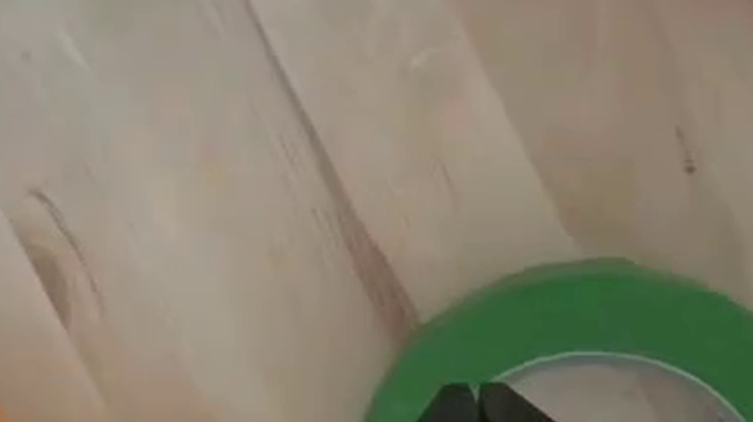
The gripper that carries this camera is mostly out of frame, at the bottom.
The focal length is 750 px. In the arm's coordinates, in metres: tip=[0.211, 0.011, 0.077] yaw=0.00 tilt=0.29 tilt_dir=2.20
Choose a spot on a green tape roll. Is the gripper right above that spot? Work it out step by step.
Green tape roll: pixel (645, 318)
Where the gripper would land: (501, 334)
Gap right in the image ≈ 0.032 m
Gap up in the image ≈ 0.004 m
Image right, in the arm's axes = (cos(yaw), sin(yaw)) = (cos(0.00), sin(0.00)) = (1.000, 0.000)
Image up, in the arm's axes = (-sin(yaw), cos(yaw)) = (0.000, 1.000)
Move = gap right × image right + gap up × image up = 0.032 × (1.000, 0.000) + 0.004 × (0.000, 1.000) = (0.032, 0.004) m
New position = tip + move = (0.211, 0.011) + (0.032, 0.004) = (0.243, 0.015) m
Length of the move = √(0.032² + 0.004²) = 0.032 m
Lined up (within 0.02 m)? 0.032 ≥ 0.02, so no
